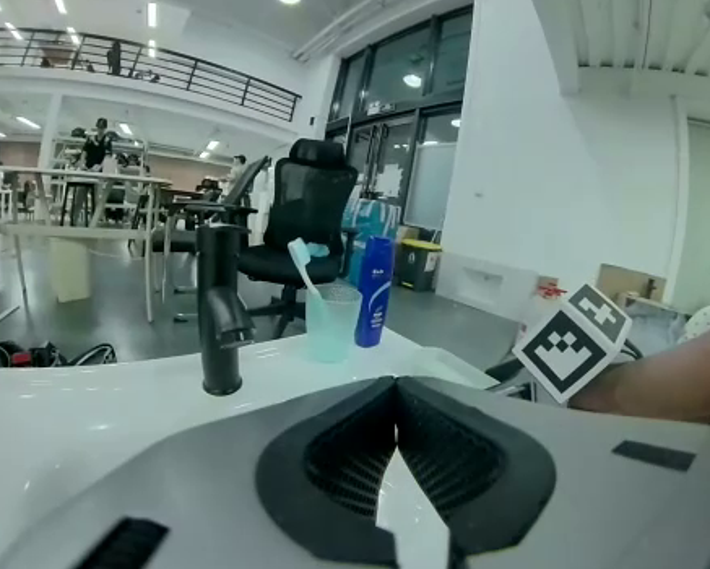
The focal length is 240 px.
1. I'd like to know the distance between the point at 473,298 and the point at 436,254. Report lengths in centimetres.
62.9
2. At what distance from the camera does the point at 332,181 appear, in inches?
55.1
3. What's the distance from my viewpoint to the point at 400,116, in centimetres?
332.1
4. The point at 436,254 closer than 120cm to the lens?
no
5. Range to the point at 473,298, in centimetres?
235.4
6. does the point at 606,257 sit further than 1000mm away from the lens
yes
